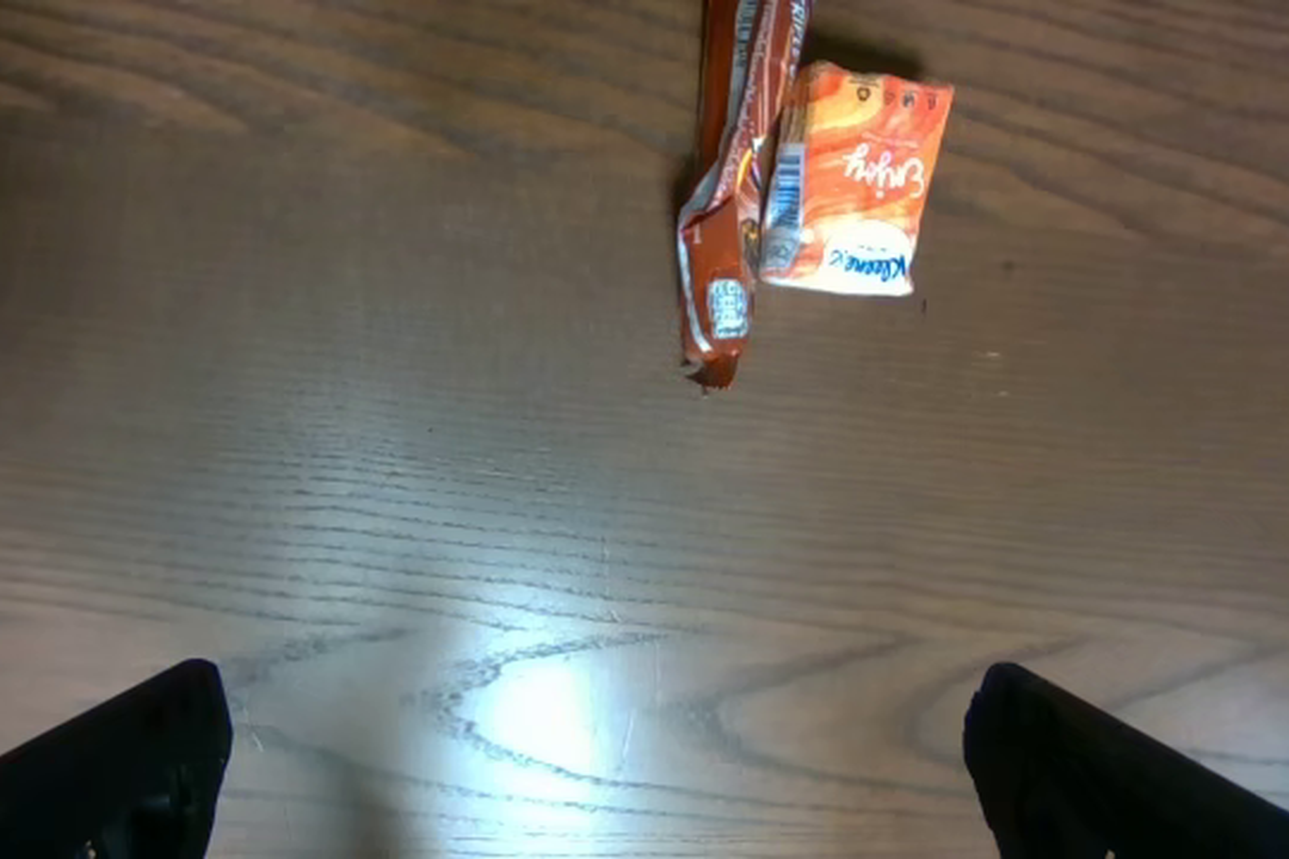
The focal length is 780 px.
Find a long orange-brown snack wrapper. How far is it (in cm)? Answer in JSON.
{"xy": [741, 144], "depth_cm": 24.9}
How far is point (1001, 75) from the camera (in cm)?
29.1
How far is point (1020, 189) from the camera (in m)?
0.30
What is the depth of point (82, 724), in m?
0.07
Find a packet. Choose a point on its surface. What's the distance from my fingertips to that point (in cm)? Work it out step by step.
Where the fingertips would meet: pixel (589, 705), depth ≈ 9.5 cm
Packet: pixel (862, 127), depth ≈ 25.7 cm
Ahead = object depth − fingertip depth = 25.7 − 9.5 = 16.2 cm
Right of the fingertips ≈ 8.9 cm
Down from the fingertips ≈ -13.5 cm
Total distance = √(ahead² + right² + down²) = √(16.2² + 8.9² + (-13.5)²) = 22.9 cm
